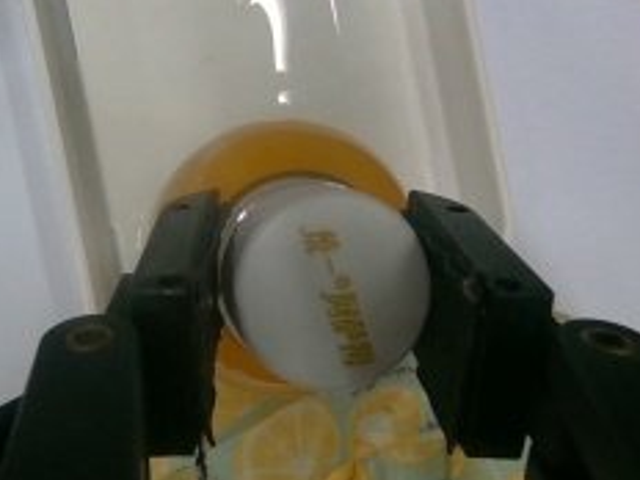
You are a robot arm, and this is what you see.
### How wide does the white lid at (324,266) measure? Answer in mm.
31 millimetres

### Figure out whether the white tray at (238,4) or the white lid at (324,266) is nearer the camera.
the white lid

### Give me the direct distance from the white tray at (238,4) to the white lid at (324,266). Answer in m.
0.240 metres

